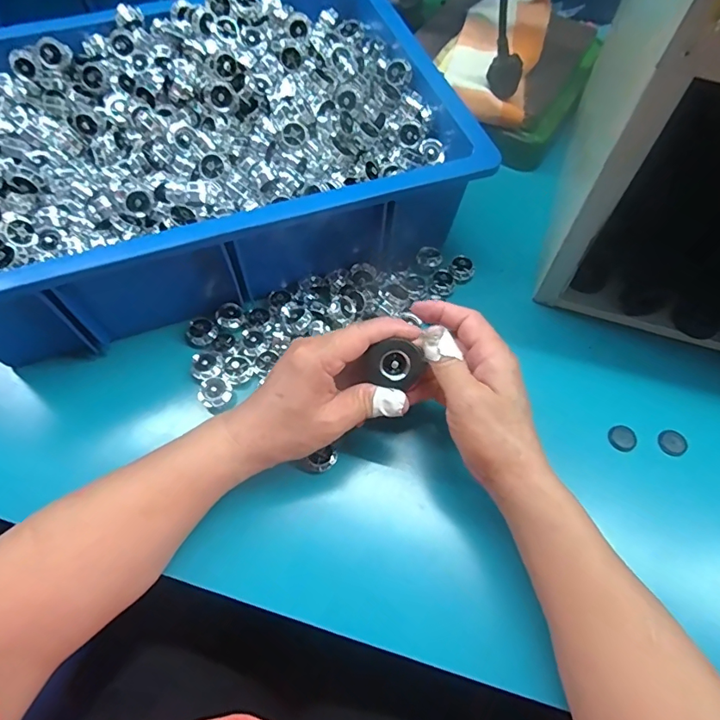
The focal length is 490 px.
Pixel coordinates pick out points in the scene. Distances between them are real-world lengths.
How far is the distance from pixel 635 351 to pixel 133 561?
430 millimetres

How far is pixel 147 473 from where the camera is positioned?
312 mm

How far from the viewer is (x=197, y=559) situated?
0.346 m

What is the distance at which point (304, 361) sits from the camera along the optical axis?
1.004 feet

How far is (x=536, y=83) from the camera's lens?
1.799 feet

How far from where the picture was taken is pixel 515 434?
299 millimetres

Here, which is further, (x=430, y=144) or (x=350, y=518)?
(x=430, y=144)

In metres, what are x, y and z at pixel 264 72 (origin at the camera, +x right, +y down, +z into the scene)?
(-0.090, -0.272, 0.460)

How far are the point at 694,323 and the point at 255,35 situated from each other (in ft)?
1.571

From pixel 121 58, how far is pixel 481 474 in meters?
0.486

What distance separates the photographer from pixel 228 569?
35.0cm

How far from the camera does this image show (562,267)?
40.7 cm

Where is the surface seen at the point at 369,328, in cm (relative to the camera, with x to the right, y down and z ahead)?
(0.6, -2.1, 32.1)

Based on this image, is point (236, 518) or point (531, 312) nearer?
point (236, 518)

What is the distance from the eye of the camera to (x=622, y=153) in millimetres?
315

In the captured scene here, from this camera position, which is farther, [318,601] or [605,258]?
[605,258]

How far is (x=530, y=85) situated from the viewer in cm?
54.5

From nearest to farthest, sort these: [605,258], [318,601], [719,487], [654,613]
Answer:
1. [654,613]
2. [318,601]
3. [719,487]
4. [605,258]

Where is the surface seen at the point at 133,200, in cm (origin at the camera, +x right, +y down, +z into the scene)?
(-16.8, -11.9, 36.2)

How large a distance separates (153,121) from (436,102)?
0.812 feet

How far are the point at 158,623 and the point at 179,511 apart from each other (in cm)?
23.8

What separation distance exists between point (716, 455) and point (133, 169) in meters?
0.524

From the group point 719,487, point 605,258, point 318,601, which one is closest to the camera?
point 318,601
